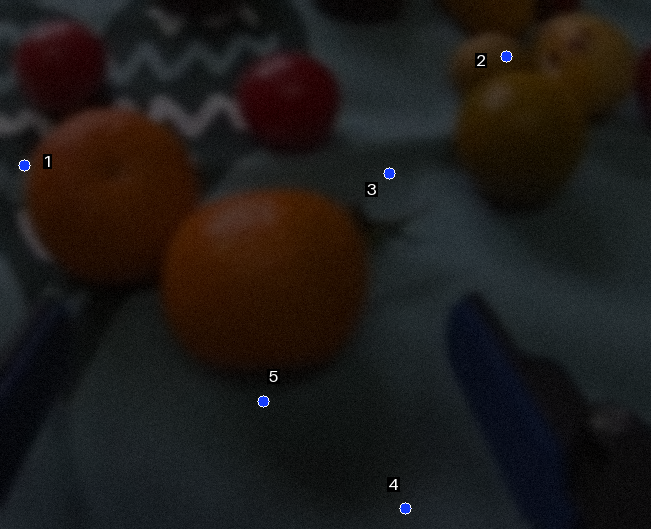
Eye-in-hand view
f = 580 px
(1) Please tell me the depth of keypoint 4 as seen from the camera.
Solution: 12.6 centimetres
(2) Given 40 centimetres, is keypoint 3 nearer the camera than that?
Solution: yes
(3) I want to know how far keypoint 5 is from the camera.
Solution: 13.5 centimetres
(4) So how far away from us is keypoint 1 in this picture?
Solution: 15.5 centimetres
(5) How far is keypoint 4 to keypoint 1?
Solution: 14.2 centimetres
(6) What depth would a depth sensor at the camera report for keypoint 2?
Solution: 17.4 centimetres
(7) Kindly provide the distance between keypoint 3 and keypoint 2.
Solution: 5.7 centimetres
